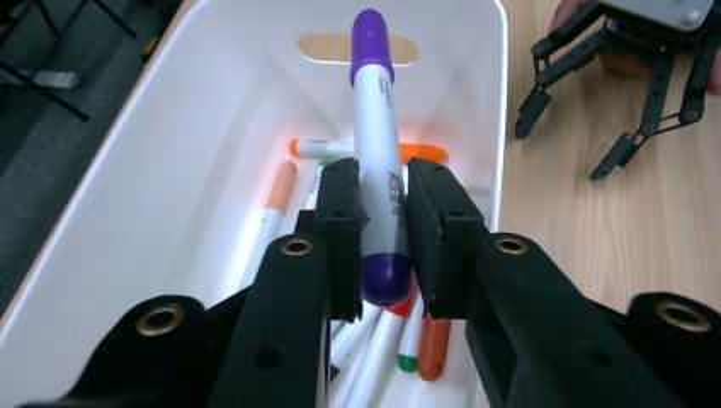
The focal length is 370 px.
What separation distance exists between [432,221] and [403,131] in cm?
22.4

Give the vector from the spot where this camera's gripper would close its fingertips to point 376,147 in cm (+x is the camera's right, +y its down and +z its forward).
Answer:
(0.1, -1.5, 2.3)

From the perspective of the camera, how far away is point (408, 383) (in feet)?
0.80

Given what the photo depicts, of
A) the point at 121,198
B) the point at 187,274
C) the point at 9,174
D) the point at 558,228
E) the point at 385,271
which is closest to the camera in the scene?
the point at 385,271

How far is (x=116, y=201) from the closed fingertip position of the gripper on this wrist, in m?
0.16

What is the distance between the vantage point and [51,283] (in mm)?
163

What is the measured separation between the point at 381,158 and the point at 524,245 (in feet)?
0.20

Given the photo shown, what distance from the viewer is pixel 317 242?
0.08 metres

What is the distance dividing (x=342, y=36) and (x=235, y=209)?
223mm

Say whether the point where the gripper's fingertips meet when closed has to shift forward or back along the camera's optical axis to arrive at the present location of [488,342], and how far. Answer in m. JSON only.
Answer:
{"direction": "back", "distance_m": 0.031}

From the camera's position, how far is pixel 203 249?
25.8cm

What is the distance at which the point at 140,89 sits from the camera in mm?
199

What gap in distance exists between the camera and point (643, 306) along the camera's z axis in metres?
0.06

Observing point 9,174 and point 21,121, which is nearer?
point 9,174

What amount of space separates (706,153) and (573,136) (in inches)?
3.59

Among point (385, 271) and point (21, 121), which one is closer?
point (385, 271)

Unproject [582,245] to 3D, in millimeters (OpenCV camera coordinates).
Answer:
(161, 30, 266)

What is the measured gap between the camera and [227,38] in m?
0.24

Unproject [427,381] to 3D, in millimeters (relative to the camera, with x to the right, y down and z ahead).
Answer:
(44, 118, 243)

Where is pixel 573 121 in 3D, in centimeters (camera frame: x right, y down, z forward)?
(17.9, -6.9, 30.7)

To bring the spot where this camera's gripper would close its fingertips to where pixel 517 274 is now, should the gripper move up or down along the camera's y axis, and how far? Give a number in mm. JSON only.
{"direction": "down", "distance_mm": 18}

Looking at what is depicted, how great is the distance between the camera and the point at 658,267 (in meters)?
0.25

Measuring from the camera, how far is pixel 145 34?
61.52 inches

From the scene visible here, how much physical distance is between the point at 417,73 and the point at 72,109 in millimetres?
1611

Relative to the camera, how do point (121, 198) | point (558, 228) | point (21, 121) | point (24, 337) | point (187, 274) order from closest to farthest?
point (24, 337)
point (121, 198)
point (187, 274)
point (558, 228)
point (21, 121)

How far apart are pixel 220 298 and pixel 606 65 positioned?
1.200 feet

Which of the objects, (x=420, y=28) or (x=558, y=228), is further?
(x=558, y=228)
